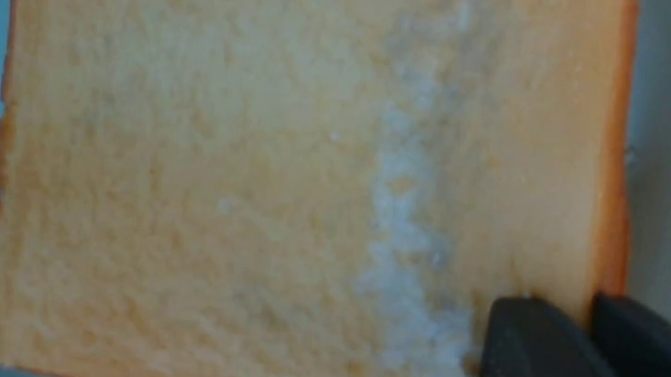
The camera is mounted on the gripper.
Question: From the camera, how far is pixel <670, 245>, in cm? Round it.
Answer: 16 centimeters

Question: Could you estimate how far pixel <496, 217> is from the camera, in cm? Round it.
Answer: 11 centimeters

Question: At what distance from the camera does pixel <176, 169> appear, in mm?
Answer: 125 millimeters

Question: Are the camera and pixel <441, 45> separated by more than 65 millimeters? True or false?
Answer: true

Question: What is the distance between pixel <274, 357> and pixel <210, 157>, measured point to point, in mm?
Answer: 31 millimeters

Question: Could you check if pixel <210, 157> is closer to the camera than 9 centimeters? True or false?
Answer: false

